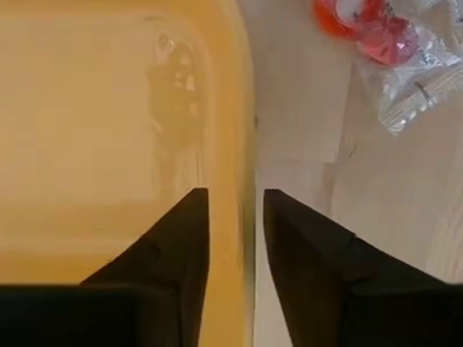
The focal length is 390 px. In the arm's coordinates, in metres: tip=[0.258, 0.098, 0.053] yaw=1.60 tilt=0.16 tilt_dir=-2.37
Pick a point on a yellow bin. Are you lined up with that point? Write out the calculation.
Yellow bin: pixel (5, 123)
Going straight down, the gripper lands at: (248, 149)
Offset right in the picture: about -0.111 m
Offset up in the picture: about 0.011 m
Picture right, in the arm's axes = (cos(yaw), sin(yaw)) = (cos(1.60), sin(1.60)) = (-0.029, 1.000)
Picture up, in the arm's axes = (-sin(yaw), cos(yaw)) = (-1.000, -0.029)
Move = offset right * picture right + offset up * picture up = -0.111 * (-0.029, 1.000) + 0.011 * (-1.000, -0.029) = (-0.008, -0.111) m
Target = tip + move = (0.258, 0.098) + (-0.008, -0.111) = (0.250, -0.013) m
Length of the move = sqrt((-0.008)^2 + (-0.111)^2) = 0.111 m
Lined up (within 0.02 m)? 0.111 >= 0.02, so no
